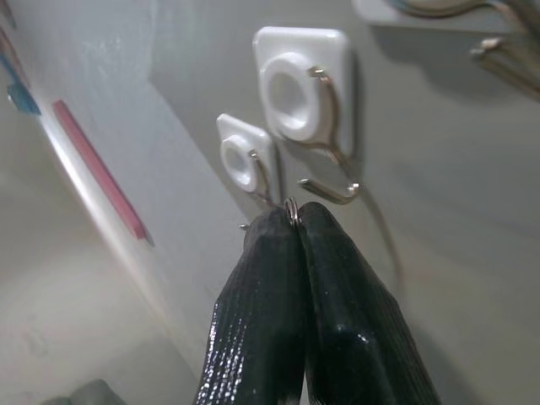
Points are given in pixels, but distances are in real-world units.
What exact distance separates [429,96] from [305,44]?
0.04 meters

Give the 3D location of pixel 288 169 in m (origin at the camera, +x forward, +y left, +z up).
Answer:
(0.149, -0.008, 0.012)

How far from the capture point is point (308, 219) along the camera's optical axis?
3.34 inches

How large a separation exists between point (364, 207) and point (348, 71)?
47 mm

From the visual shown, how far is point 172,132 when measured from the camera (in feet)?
0.79

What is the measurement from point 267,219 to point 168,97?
16.2 centimetres

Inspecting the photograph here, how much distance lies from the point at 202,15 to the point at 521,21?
121 mm

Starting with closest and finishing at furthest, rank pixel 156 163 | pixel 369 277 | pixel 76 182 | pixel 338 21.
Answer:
1. pixel 369 277
2. pixel 338 21
3. pixel 156 163
4. pixel 76 182

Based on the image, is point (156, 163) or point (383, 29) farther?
point (156, 163)

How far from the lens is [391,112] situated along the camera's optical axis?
0.300ft

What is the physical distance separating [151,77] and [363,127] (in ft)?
0.55

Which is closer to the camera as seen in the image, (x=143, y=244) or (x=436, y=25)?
(x=436, y=25)

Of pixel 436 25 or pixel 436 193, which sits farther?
pixel 436 193

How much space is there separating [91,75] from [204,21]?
0.24 meters

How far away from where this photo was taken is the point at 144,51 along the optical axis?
0.693 feet

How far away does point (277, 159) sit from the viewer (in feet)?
0.50

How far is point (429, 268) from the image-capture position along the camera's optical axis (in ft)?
0.36

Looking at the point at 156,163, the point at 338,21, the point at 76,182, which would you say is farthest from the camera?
the point at 76,182

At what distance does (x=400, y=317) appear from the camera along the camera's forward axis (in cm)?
6.3

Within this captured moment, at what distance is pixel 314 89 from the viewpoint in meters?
0.10

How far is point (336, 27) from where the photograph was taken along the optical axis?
0.09 meters

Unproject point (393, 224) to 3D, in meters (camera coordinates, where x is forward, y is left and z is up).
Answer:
(0.111, -0.041, -0.009)

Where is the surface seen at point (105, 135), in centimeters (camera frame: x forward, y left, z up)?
(42.0, 19.9, 7.5)
